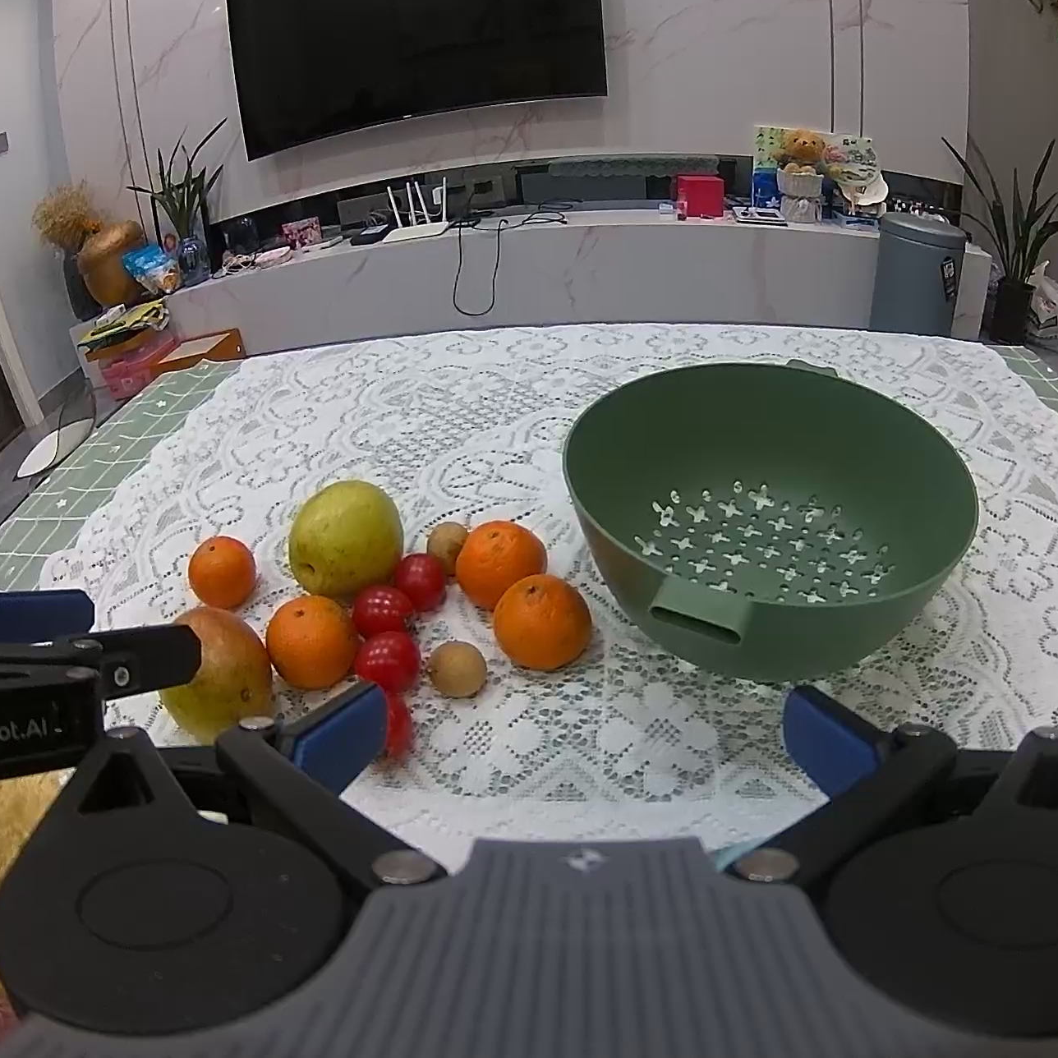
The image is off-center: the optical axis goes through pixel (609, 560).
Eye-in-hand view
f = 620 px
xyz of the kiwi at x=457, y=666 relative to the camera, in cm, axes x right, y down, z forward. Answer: (-5.8, 5.4, 26.3)
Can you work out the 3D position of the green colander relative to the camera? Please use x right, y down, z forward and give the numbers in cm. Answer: (11.0, -1.5, 35.7)
